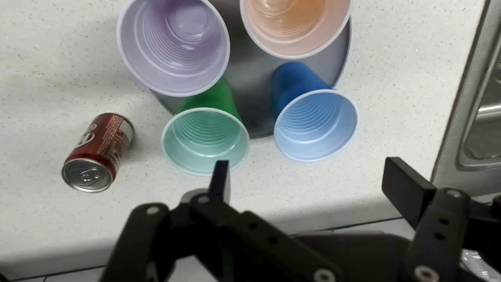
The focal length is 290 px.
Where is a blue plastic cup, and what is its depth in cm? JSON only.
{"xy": [315, 112], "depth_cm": 36.2}
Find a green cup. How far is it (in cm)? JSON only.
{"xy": [206, 138], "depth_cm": 36.5}
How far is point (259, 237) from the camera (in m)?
0.08
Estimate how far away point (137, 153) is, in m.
0.45
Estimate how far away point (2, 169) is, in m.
0.44
